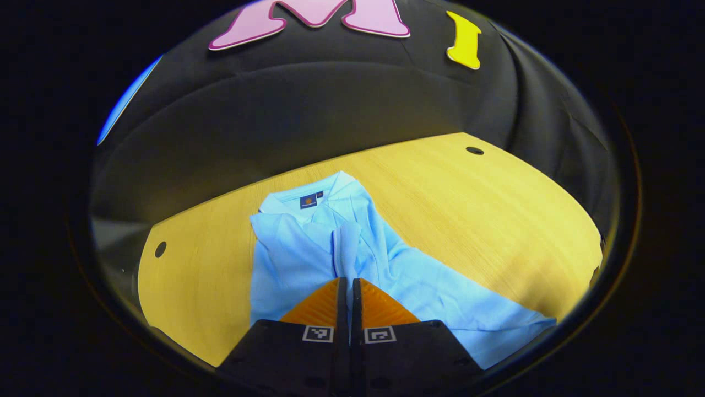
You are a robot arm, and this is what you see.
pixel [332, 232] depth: 21.3cm
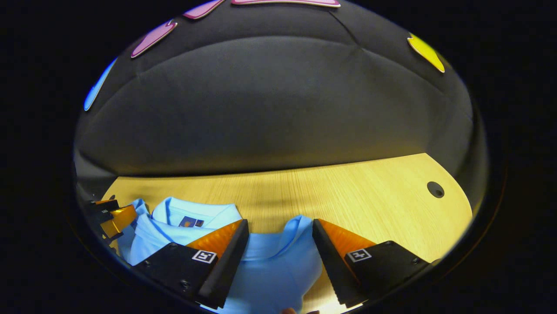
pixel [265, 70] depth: 11.5cm
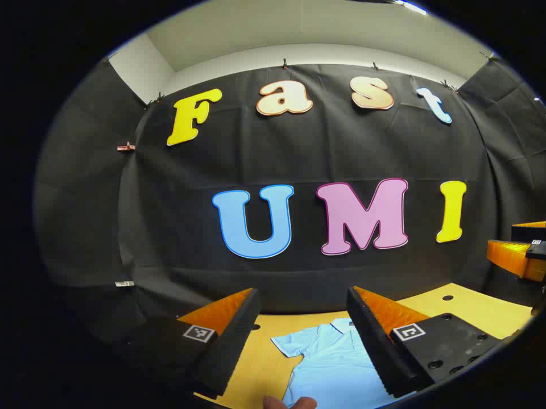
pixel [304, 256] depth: 64.3cm
